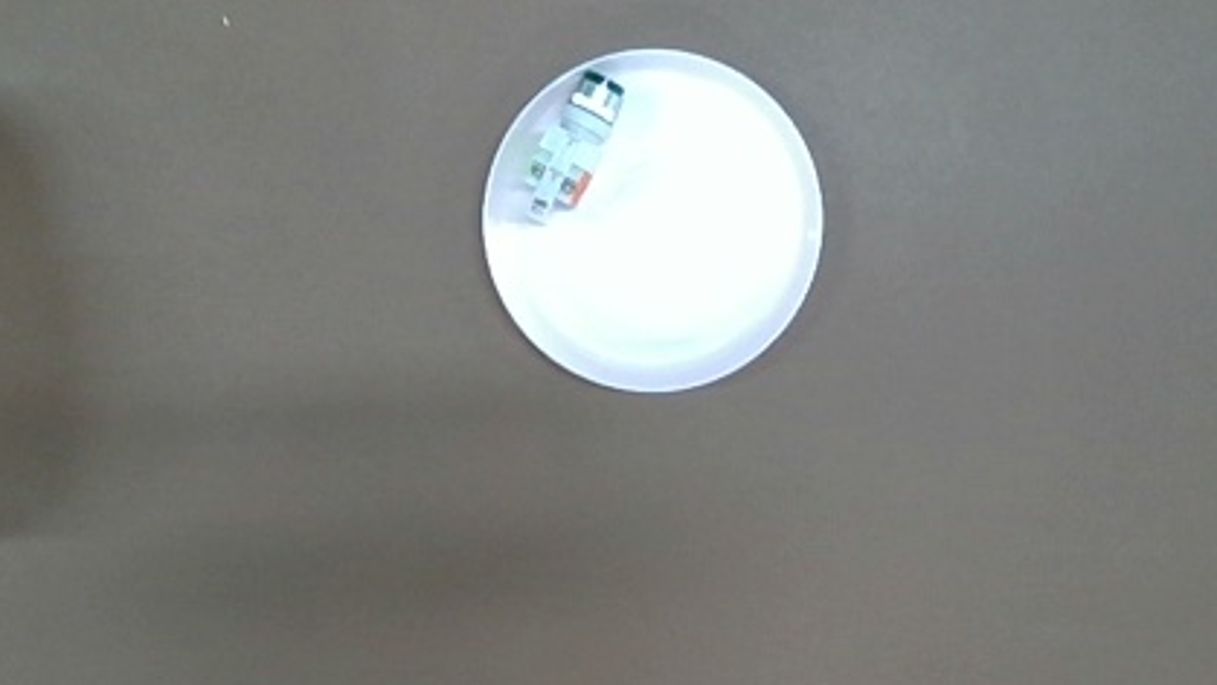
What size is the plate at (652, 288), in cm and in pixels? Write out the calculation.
Physical span ~ 18.4 cm
Edge pixels: (652, 50), (652, 390)
Apparent span = 390 - 50 = 340 px
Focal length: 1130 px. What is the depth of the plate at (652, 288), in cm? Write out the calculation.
Distance from the camera = focal length * physical span / apparent span = 1130 * 18.4 / 340 = 61.2 cm
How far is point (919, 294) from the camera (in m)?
0.63
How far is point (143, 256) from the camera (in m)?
0.63
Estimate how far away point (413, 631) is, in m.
0.66
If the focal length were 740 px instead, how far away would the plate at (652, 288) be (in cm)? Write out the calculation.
Distance from the camera = focal length * physical span / apparent span = 740 * 18.4 / 340 = 40.0 cm
